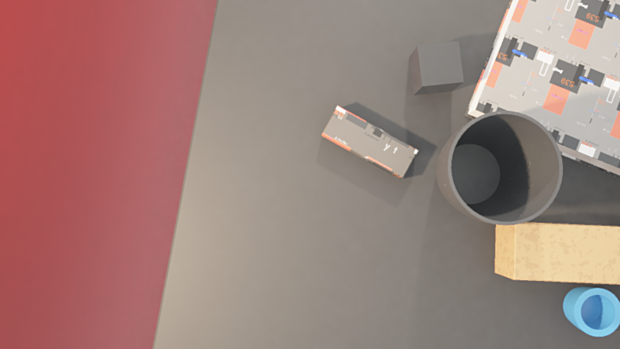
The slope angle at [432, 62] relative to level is 0 deg.
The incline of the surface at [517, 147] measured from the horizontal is 79 deg.
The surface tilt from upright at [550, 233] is 90 deg.
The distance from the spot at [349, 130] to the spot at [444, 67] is 8.2 cm.
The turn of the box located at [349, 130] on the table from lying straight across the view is 29 deg.
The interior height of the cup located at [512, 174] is 6.9 cm.
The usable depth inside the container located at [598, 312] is 1.5 cm.
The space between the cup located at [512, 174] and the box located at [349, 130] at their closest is 1.6 cm.
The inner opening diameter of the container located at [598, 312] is 2.5 cm.
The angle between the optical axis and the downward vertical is 3 deg.
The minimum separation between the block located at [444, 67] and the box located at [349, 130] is 3.9 cm.
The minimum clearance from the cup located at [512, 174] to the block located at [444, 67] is 3.3 cm.
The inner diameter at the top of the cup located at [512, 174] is 6.8 cm.
